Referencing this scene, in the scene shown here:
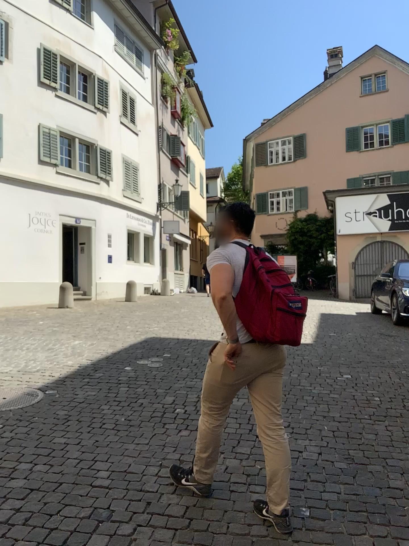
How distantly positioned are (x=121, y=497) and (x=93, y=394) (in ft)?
6.38

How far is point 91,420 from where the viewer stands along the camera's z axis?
3.85 m

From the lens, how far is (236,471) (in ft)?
9.78

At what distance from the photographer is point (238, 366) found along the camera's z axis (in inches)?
94.2

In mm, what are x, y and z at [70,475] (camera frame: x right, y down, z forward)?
(-869, 1312, 2924)

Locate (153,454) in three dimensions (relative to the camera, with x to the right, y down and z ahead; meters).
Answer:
(-0.37, 1.30, 3.22)

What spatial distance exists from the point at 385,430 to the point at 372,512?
1.22 meters

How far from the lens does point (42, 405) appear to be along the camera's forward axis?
4.21m

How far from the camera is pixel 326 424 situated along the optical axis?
375 centimetres

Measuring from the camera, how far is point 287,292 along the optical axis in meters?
2.36

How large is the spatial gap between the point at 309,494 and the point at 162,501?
86 centimetres

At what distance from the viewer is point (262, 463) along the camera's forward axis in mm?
3137

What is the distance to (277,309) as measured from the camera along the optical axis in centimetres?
229

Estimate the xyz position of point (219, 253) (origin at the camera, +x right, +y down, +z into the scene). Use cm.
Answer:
(7, -9, 242)

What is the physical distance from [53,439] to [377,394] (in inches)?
119

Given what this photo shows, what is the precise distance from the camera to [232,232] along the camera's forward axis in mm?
2473
